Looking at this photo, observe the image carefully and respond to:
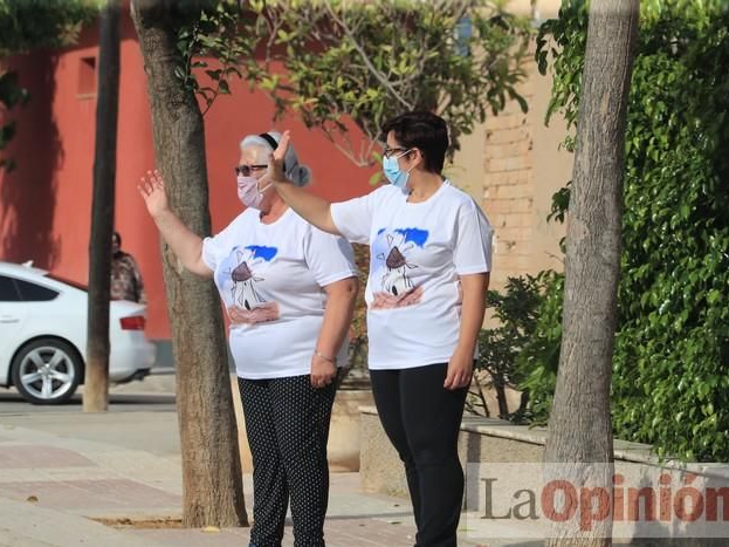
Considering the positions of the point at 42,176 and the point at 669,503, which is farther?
the point at 42,176

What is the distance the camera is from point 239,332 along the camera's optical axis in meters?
13.2

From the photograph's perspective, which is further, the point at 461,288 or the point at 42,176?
the point at 42,176

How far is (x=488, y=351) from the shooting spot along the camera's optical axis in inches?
782

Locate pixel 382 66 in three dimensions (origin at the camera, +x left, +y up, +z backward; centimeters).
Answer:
(-16, 192, -2972)

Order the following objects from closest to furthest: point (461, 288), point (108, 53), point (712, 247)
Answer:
point (461, 288) < point (712, 247) < point (108, 53)

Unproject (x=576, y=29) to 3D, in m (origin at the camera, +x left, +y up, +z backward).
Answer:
(-1.10, 1.26, -16.68)

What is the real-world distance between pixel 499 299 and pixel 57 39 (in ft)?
79.5

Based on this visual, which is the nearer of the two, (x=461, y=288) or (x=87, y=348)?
(x=461, y=288)

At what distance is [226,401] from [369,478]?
2875 millimetres

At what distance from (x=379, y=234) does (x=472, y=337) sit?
2.32ft

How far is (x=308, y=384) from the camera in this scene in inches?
508

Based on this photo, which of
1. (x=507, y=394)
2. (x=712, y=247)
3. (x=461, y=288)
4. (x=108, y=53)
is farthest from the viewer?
(x=108, y=53)

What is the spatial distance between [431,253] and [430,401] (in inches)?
21.8

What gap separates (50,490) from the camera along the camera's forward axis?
19055mm

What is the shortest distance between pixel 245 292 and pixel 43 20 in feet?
90.8

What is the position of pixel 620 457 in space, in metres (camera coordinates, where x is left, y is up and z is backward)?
(-1.18, -0.84, -14.72)

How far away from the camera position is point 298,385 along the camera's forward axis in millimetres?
12889

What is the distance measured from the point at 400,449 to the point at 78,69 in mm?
37731

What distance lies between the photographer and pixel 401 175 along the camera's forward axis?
40.6 feet

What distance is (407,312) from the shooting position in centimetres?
1214

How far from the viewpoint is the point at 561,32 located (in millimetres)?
16931
